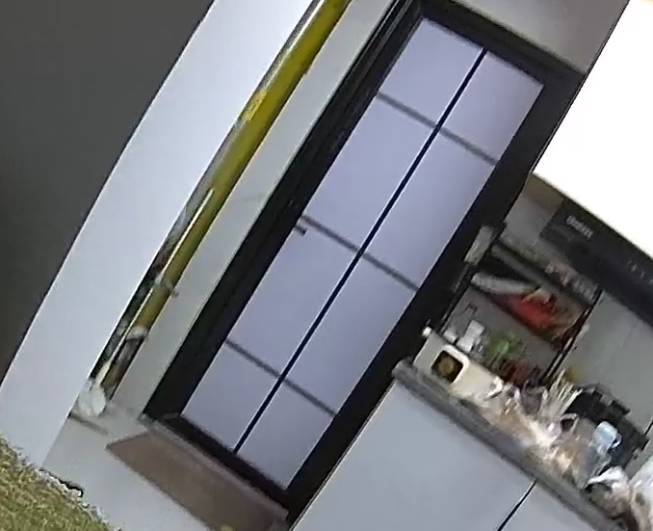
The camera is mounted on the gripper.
<question>Between pixel (314, 384) and pixel (214, 410), what's the distance (metres)? Return JSON.</question>
<answer>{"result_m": 0.40}</answer>
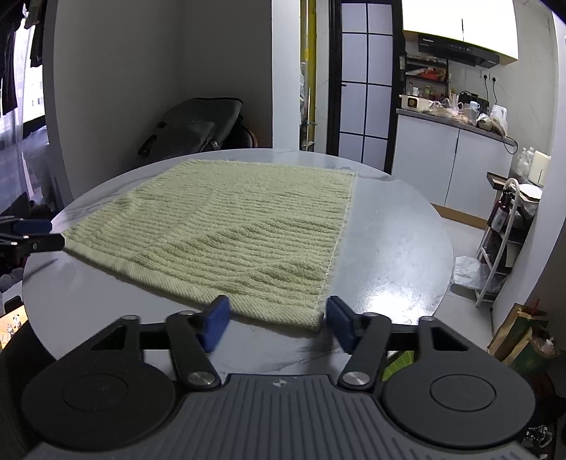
<question>Between pixel (175, 295) and pixel (491, 162), what's the distance (metres)? Return JSON.</question>
<answer>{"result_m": 2.16}</answer>
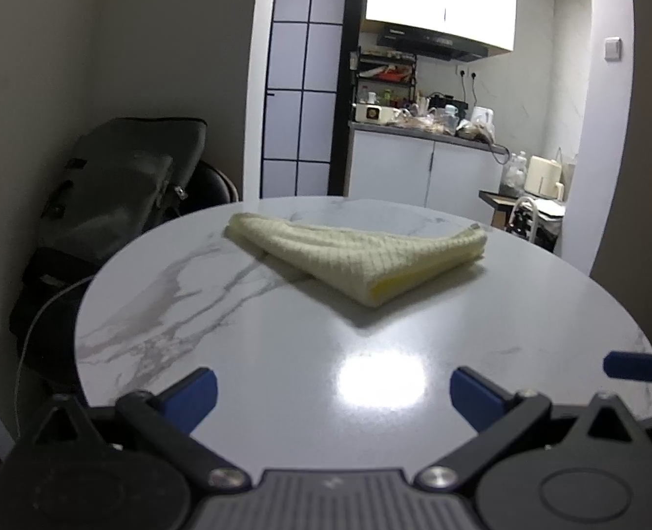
<question>Between pixel (286, 396) and pixel (497, 409), what's the distance (metres)? Return JSON.</question>
<answer>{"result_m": 0.12}</answer>
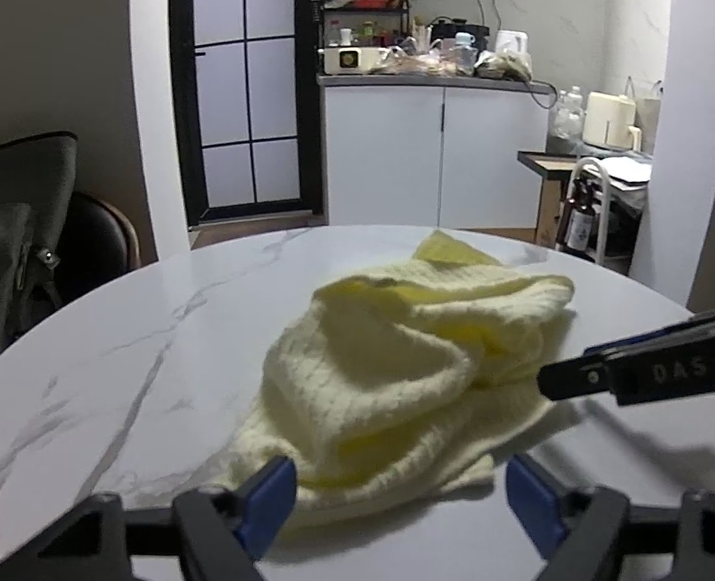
<question>Between pixel (520, 59) and pixel (246, 154), what's the distance (metres)? Return JSON.</question>
<answer>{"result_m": 1.43}</answer>
